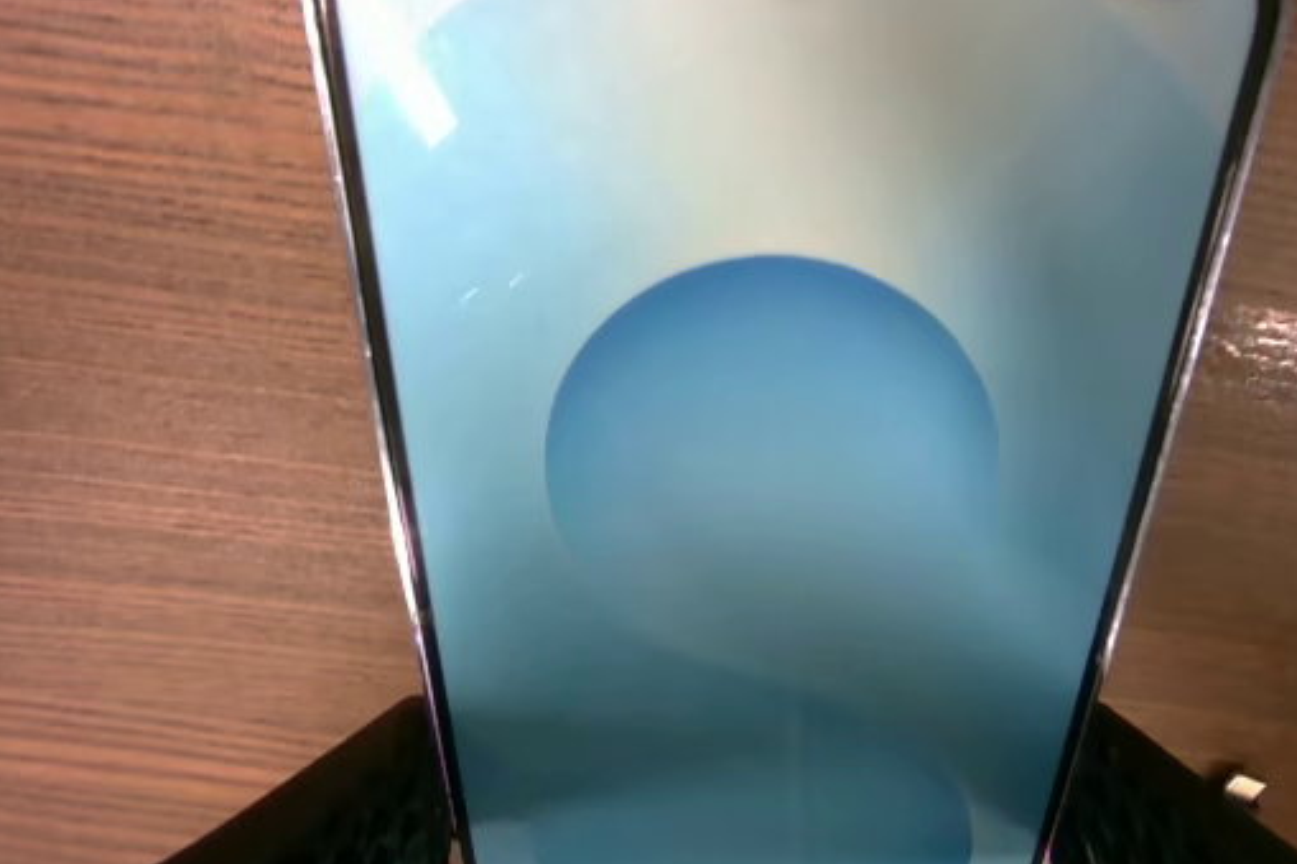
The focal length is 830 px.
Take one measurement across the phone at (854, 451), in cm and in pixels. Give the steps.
True span: about 6.9 cm
Edge pixels: (383, 451), (1163, 451)
Span in pixels = 1163 - 383 = 780 px
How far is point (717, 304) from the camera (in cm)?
6.7
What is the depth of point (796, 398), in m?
0.07
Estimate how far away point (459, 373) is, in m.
0.07
